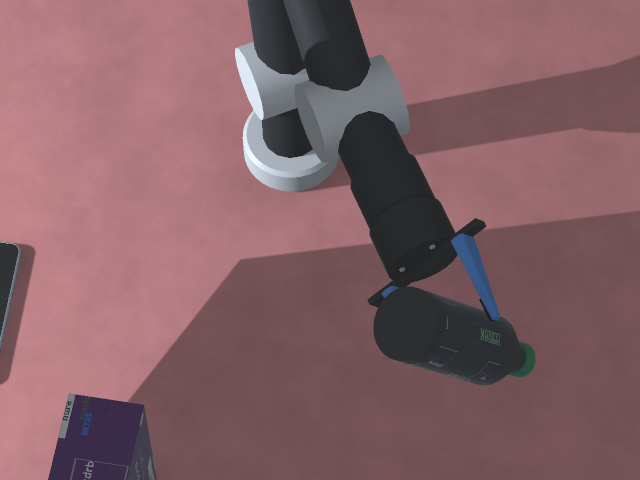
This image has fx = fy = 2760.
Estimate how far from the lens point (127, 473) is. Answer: 240 centimeters
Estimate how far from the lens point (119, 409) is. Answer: 243 centimeters
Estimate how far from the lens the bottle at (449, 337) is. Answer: 222 centimeters
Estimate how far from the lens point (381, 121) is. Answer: 237 centimeters
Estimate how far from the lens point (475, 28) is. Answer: 280 centimeters
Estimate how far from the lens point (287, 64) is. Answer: 256 centimeters
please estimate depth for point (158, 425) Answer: 260 centimeters
